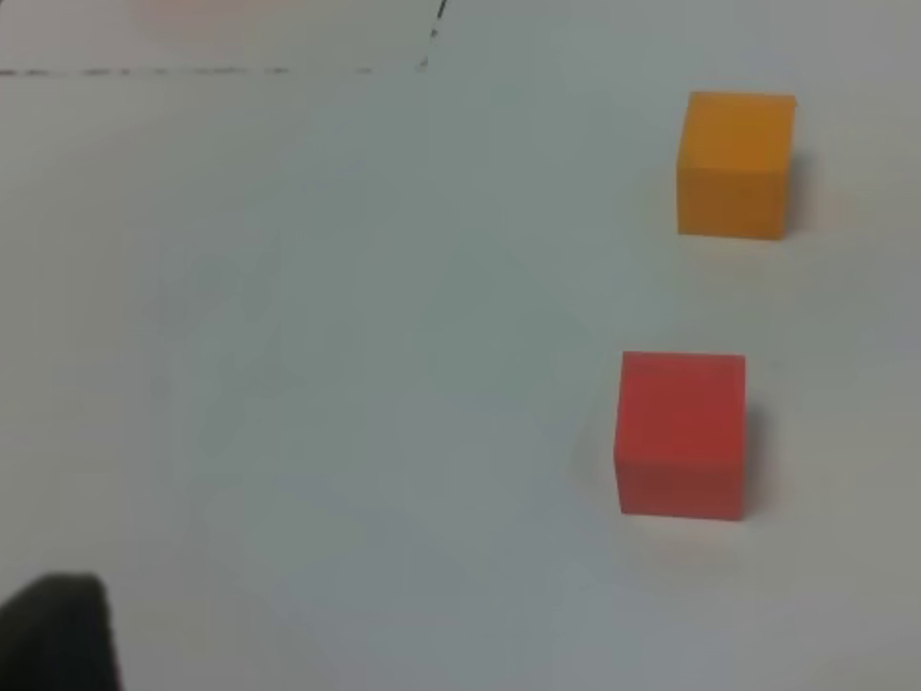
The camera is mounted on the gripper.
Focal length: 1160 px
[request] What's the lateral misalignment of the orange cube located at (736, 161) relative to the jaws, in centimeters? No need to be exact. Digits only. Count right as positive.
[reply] +10
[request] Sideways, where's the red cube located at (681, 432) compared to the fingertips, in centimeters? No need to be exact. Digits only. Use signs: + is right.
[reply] +6
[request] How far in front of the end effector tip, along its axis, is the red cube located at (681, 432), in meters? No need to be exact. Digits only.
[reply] 0.22
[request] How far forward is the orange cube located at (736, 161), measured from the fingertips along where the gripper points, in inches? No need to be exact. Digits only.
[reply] 12
